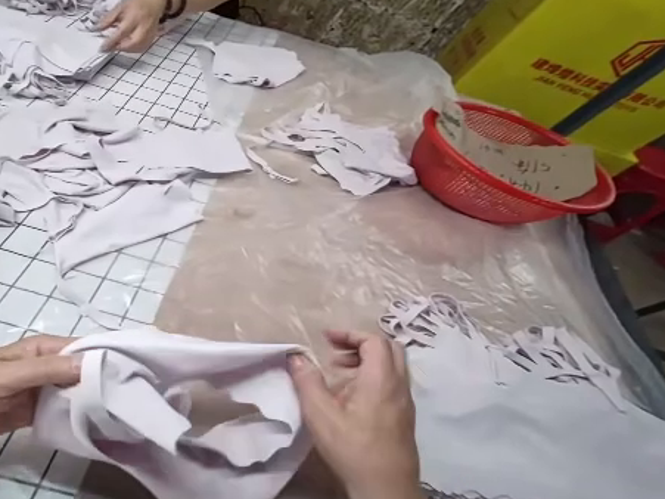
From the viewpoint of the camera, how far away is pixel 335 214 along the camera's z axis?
2.081 ft

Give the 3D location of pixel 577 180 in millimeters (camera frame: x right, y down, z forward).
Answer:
(364, -143, 917)

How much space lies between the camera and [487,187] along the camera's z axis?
0.817 metres

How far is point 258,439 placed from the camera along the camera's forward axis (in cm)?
33.9

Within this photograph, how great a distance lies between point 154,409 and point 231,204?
1.307 feet

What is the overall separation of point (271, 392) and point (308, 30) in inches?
79.99

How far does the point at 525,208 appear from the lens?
0.833 metres

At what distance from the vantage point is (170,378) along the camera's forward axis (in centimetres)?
27.9

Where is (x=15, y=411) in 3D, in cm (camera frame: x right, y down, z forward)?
(-17.8, 12.5, 22.6)

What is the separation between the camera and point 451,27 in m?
1.977

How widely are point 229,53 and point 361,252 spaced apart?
602mm

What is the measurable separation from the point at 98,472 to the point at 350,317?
325 mm

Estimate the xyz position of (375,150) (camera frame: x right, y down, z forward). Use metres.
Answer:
(0.055, -0.202, 0.791)

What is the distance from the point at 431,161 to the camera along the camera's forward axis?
0.796m

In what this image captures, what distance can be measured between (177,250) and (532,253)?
58.6 centimetres

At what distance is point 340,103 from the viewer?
921mm

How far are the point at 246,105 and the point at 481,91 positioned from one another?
3.894 ft

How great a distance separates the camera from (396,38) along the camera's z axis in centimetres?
199.0
